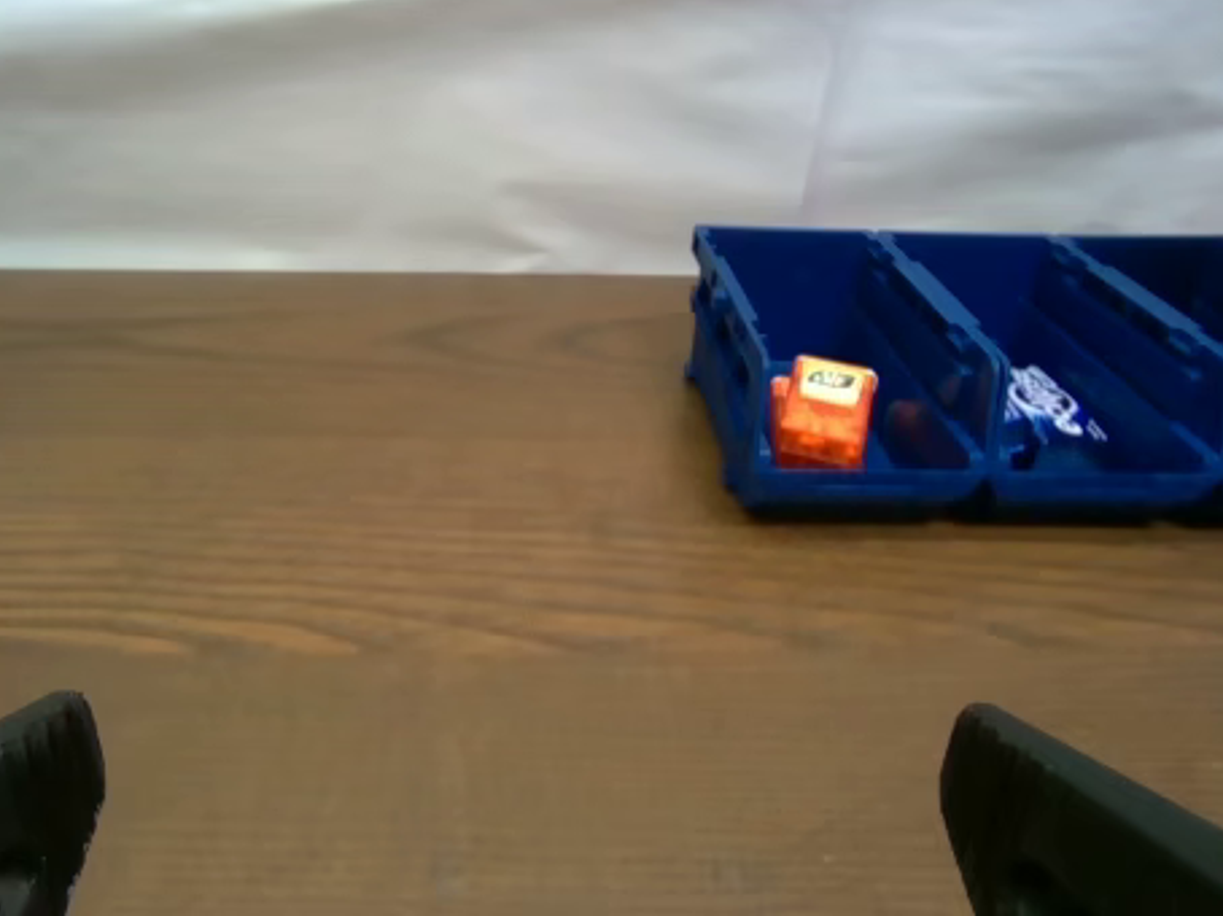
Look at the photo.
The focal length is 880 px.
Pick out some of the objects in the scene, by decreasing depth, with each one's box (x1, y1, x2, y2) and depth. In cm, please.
blue plastic bin: [687, 226, 1002, 509]; 48.7 cm
blue and white package: [1002, 364, 1107, 471]; 41.3 cm
orange package: [770, 356, 878, 469]; 38.8 cm

